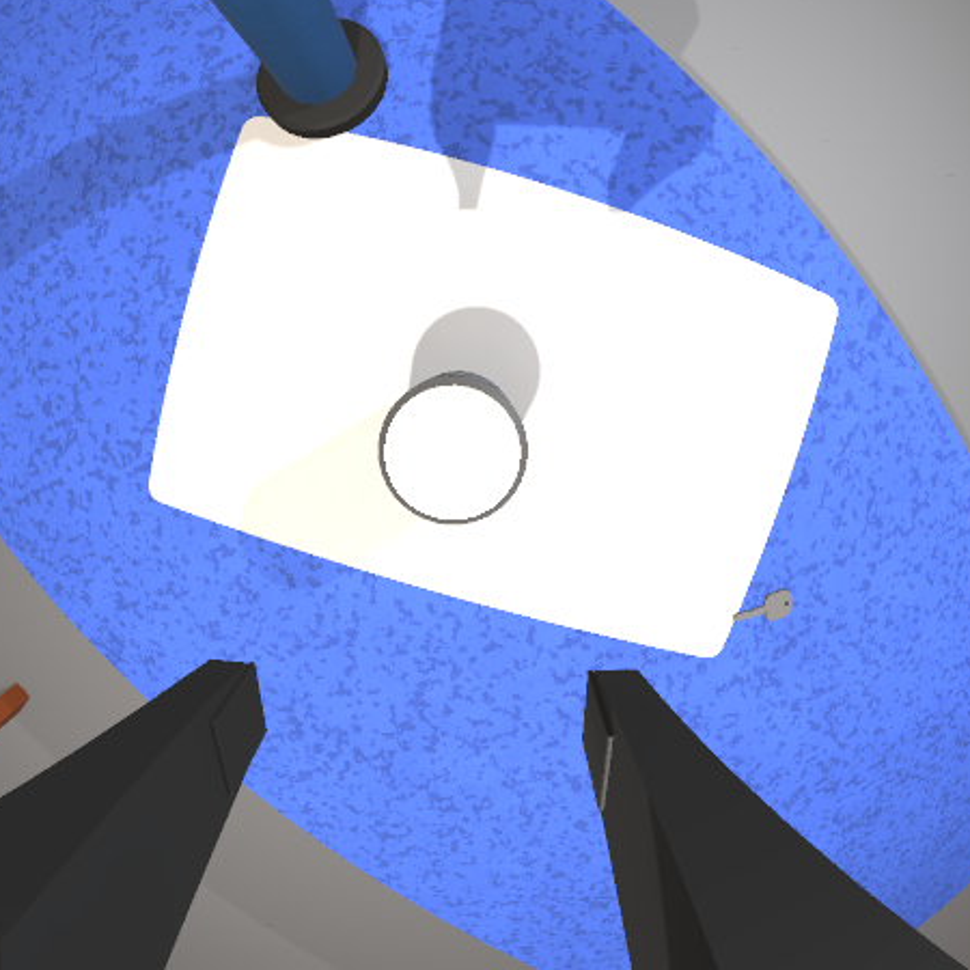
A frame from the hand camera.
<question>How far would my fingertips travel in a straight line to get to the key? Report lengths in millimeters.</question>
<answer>415</answer>
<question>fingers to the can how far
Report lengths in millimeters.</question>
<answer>213</answer>
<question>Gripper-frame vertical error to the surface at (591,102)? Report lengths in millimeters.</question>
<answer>up 226</answer>
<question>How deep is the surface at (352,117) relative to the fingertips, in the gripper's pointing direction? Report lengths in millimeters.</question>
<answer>309</answer>
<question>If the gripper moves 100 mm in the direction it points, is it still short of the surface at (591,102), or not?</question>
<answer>Yes.</answer>
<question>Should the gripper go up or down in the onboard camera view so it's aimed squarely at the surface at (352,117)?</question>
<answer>up</answer>
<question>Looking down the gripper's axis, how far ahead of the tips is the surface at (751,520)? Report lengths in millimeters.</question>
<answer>324</answer>
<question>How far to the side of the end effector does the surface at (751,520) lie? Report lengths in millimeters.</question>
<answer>right 205</answer>
